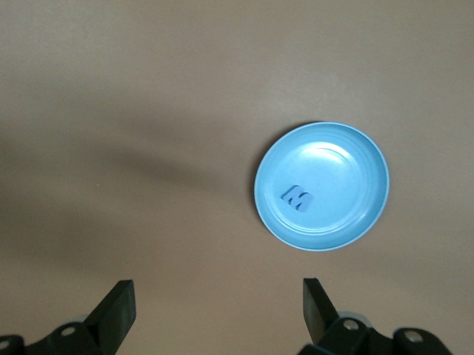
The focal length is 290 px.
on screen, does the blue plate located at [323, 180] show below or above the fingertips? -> The blue plate located at [323, 180] appears above the fingertips in the picture.
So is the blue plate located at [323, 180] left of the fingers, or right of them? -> It's right for the blue plate located at [323, 180].
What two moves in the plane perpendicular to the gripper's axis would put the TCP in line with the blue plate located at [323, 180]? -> Shift 14.2 cm to the right and 2.5 cm up.
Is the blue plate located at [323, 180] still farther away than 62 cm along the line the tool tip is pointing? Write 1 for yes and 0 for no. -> 0
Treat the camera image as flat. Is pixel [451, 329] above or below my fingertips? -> Pixel [451, 329] appears below the fingertips in the camera image.
